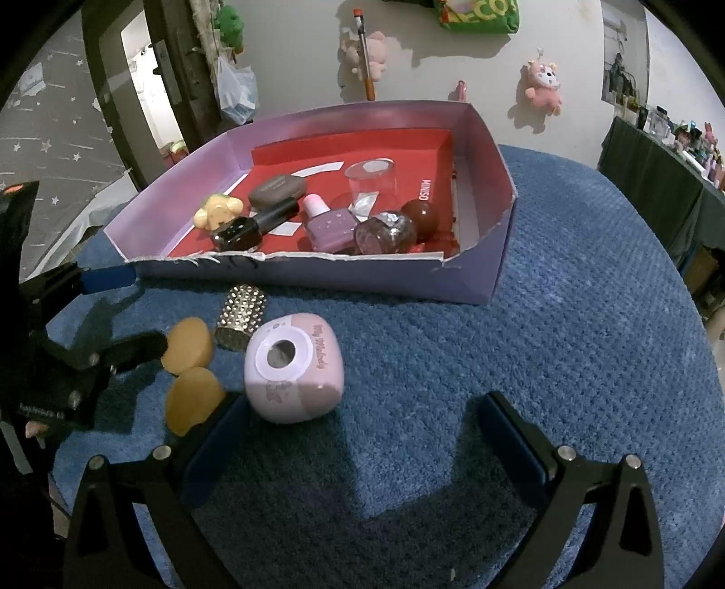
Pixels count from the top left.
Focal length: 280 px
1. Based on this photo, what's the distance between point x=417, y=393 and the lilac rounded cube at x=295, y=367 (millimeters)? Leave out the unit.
54
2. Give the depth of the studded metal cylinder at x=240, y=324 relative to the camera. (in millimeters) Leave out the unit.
131
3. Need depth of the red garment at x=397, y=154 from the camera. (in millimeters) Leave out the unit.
red garment not visible
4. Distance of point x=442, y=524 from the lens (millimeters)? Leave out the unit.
81
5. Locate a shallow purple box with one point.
x=480, y=277
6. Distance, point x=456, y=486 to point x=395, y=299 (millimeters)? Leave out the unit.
100
